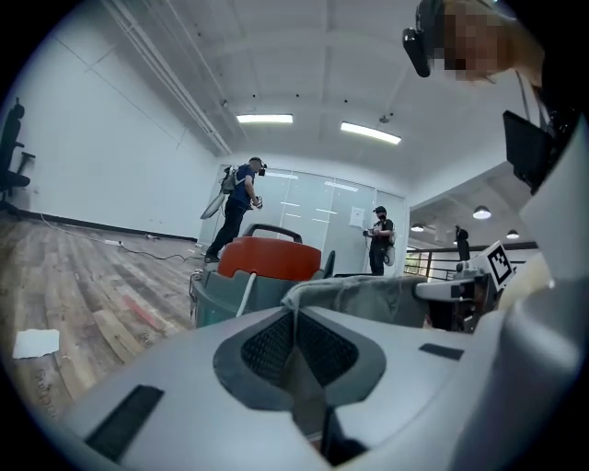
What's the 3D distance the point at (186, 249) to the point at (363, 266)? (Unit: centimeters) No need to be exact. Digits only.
377
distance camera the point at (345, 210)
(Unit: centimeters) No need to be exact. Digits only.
327
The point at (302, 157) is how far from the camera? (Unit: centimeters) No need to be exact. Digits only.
349
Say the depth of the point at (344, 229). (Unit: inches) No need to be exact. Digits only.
127
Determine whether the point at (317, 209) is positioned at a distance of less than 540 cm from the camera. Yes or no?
yes
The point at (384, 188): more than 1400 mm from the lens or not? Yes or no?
yes
